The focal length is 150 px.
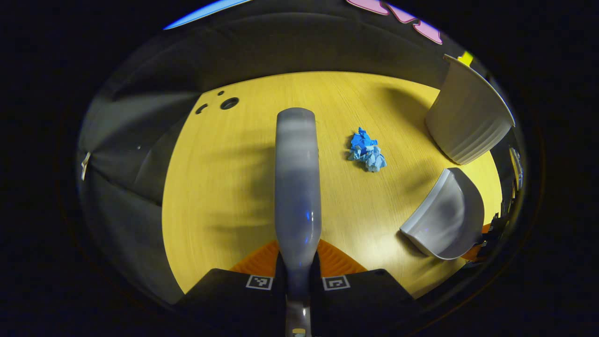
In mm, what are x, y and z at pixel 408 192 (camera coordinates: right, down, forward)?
(192, 41, 210)

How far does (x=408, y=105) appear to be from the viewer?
0.30m

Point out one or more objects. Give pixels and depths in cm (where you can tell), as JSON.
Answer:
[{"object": "yellow wood-grain desktop", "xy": [224, 187], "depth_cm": 23.6}, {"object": "dustpan", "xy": [444, 217]}, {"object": "white ribbed garbage bin", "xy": [468, 124]}]

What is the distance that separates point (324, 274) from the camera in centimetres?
7.4

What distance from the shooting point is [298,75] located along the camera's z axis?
37.0 cm

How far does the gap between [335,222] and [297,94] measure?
1.074 ft

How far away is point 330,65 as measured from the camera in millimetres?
345

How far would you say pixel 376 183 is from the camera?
0.731 feet

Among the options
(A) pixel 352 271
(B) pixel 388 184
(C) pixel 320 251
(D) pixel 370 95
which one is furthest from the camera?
(D) pixel 370 95

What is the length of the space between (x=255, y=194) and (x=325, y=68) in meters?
0.45

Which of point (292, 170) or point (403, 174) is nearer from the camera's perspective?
point (292, 170)

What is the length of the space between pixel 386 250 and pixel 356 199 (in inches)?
4.41

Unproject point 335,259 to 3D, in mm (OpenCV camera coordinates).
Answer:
(28, 76, 93)

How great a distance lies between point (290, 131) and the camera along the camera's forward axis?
12.6cm

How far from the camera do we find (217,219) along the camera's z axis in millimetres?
212

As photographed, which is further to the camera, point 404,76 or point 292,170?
point 404,76

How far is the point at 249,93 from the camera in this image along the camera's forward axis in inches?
13.64

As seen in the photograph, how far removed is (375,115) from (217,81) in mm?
472
